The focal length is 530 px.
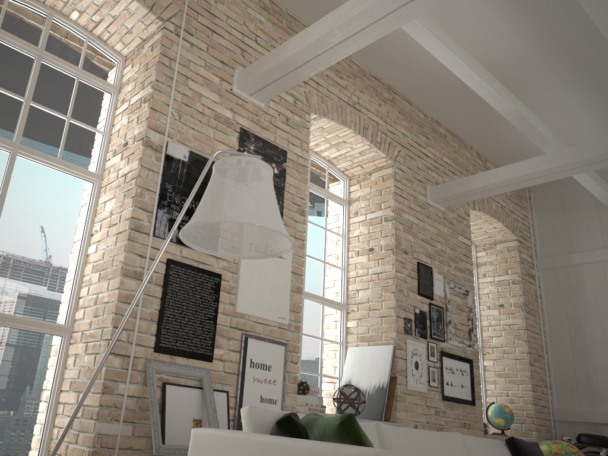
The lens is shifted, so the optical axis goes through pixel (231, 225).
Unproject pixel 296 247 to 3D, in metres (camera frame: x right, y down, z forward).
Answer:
(0.60, 0.20, 4.83)

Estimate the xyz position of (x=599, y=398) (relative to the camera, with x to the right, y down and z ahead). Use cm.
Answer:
(505, 237, 726)

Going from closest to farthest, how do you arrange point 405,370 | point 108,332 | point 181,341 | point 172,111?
point 108,332
point 181,341
point 172,111
point 405,370

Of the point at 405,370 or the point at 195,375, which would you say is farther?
the point at 405,370

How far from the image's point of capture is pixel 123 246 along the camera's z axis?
3734mm

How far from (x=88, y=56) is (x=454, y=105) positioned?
4.66 meters

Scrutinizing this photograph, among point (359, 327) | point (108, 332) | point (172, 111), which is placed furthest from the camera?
point (359, 327)

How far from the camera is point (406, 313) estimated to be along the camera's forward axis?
18.8 feet

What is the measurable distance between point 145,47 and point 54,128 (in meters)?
1.04

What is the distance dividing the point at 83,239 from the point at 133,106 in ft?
3.81

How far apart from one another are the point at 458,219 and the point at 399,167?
4.44ft

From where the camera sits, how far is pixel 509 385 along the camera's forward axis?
24.7 feet

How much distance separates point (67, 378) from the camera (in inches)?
150

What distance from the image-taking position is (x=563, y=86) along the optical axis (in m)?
6.26

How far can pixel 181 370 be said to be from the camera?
375cm

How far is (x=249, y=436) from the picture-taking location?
222 centimetres

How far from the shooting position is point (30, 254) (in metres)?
3.96

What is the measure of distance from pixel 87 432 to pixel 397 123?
4.99 m

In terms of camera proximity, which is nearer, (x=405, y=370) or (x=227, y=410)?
(x=227, y=410)

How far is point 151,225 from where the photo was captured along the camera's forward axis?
12.7ft

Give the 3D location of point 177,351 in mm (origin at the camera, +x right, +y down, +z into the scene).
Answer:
(-378, 899, 3761)

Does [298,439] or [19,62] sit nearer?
[298,439]

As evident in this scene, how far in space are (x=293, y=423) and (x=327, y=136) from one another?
423cm
